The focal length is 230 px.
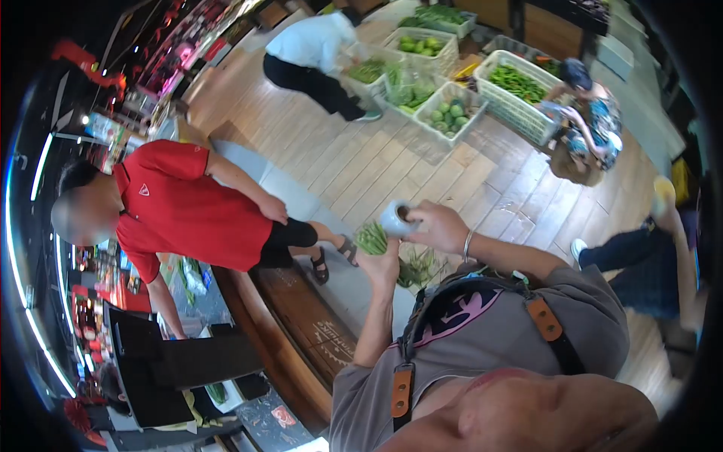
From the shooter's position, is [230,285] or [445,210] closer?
[445,210]

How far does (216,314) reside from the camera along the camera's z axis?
0.95 m

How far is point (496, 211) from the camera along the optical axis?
4.403ft

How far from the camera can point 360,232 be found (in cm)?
35.9

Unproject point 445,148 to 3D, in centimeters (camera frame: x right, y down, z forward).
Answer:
(61.1, -60.6, 156.7)

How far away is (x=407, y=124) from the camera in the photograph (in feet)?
5.59

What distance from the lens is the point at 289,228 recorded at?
1156 mm

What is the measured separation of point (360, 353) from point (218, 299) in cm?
93.2

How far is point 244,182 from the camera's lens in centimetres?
70.2

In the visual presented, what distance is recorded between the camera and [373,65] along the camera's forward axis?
1.74 meters

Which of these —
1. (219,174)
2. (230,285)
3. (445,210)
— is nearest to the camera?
(445,210)

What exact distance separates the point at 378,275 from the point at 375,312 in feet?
0.22

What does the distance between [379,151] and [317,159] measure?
606mm

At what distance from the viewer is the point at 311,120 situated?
2.17 meters

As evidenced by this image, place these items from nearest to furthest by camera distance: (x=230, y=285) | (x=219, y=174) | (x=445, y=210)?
(x=445, y=210)
(x=219, y=174)
(x=230, y=285)

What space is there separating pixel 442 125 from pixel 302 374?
1.74 meters

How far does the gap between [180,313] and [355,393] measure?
5.166ft

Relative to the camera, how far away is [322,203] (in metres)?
1.82

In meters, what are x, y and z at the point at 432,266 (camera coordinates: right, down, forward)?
(0.206, 0.108, 0.663)

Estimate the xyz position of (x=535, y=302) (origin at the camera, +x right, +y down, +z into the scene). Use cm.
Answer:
(20.0, 8.4, 20.6)

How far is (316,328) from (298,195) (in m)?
1.19

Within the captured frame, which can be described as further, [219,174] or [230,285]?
[230,285]
